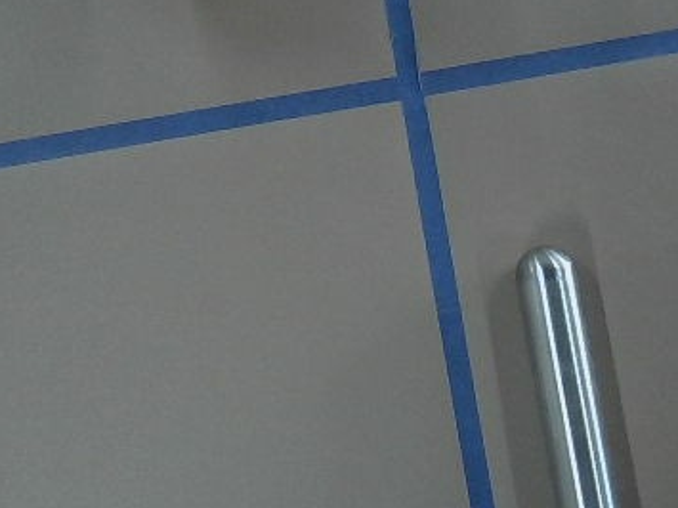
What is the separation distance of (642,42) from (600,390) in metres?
0.143

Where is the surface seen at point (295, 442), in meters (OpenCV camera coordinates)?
(-0.018, 0.077, 0.364)

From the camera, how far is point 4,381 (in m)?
0.365

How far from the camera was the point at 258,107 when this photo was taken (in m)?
0.359

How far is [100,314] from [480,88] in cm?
17.8

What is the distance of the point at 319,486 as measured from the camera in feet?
1.195

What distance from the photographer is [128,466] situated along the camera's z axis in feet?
1.198

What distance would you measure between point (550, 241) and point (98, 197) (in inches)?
7.24

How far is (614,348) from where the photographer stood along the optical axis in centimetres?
36.0

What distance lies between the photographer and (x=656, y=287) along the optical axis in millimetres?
359

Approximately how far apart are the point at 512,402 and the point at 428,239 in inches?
2.95

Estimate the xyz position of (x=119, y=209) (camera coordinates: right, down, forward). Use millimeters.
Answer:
(-88, -18, 361)

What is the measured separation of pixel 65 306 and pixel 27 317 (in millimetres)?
16

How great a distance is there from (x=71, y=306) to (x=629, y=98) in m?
0.241

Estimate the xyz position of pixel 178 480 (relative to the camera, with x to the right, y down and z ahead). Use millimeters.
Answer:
(-65, 92, 365)

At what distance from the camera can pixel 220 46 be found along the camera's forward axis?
0.358m

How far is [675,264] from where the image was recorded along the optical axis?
358 mm

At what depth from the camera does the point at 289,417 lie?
1.193ft
